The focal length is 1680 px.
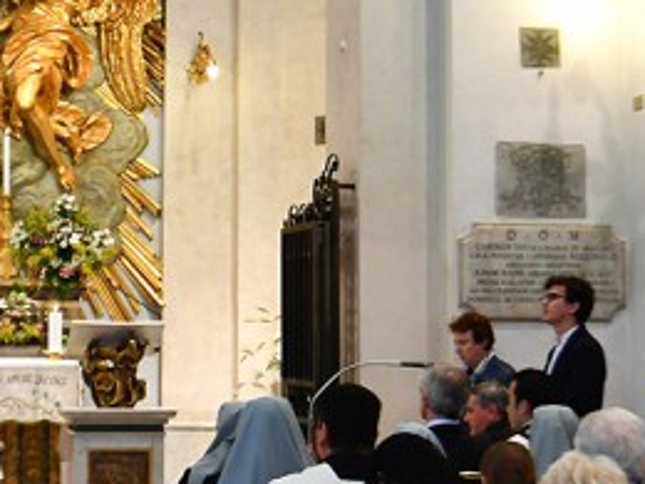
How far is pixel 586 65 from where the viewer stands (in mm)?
11430

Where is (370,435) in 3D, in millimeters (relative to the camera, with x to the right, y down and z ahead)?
(179, 724, 6322)

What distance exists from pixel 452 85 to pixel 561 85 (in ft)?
2.45

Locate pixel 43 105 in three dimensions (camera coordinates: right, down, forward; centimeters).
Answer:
(-268, -132, 1599)

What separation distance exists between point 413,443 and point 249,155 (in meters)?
11.2

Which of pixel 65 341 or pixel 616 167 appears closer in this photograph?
pixel 616 167

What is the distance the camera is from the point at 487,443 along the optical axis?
24.8 ft

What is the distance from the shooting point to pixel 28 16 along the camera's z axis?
16080mm

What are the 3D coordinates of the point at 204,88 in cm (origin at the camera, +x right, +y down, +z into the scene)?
(-114, -149, 1621)

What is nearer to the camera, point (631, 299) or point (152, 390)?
point (631, 299)

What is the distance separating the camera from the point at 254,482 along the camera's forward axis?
689 cm

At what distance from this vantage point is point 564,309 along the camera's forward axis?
892cm

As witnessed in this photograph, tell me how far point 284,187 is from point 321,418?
974 centimetres

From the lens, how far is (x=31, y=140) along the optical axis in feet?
52.9

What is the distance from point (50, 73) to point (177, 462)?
3.92 m

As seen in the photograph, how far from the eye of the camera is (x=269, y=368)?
50.8ft

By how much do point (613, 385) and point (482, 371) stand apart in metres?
2.40

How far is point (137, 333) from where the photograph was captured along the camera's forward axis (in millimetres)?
12060

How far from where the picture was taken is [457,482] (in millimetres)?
5136

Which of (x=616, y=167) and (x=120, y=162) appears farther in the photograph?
(x=120, y=162)

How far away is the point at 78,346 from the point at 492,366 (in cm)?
395
